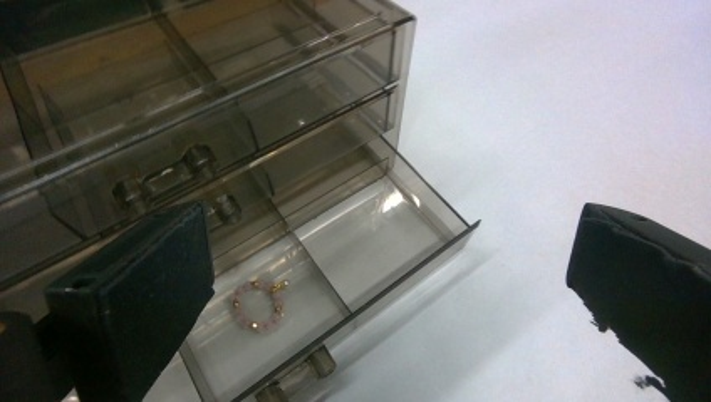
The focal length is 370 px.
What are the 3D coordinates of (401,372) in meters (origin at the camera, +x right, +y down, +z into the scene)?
(0.022, 0.083, 0.175)

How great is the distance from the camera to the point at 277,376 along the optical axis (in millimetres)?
147

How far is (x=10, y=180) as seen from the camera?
0.345 feet

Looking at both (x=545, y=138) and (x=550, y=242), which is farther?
(x=545, y=138)

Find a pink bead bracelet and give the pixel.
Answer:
(262, 305)

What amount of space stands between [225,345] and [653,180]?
0.921 ft

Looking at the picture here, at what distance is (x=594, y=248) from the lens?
7.8 cm

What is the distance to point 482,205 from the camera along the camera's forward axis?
22.6 centimetres

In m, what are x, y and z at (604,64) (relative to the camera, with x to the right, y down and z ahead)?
(0.208, -0.115, 0.302)

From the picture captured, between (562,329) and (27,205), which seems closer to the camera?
(27,205)

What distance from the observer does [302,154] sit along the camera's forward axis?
0.569 feet

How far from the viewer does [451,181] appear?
23.6 cm

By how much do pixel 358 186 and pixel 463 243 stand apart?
2.89 inches

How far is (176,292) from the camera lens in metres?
0.072

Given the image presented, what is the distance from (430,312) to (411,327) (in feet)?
0.042

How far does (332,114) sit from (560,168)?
0.167m

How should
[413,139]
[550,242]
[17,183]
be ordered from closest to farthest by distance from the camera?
[17,183], [550,242], [413,139]

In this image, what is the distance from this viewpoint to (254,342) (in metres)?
0.182
